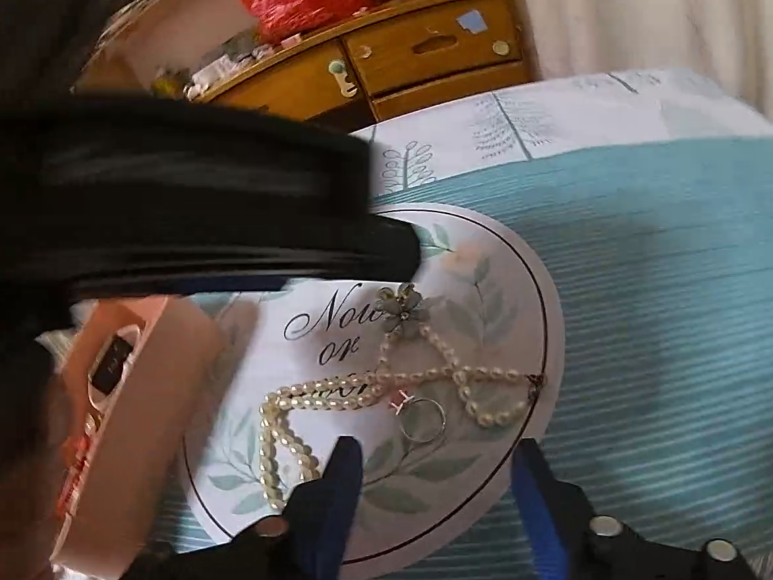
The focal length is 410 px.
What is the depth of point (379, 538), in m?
0.127
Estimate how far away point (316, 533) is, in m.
0.077
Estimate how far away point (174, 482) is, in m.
0.167
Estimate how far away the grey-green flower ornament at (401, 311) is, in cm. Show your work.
Actual size ≈ 1.8 cm
Opposite edges: (383, 317), (422, 306)
Apparent size = √((422 − 383)² + (317 − 306)²) = 41 px
Distance from the camera = focal length × actual size ÷ apparent size = 410 × 1.8 ÷ 41 = 18.0 cm
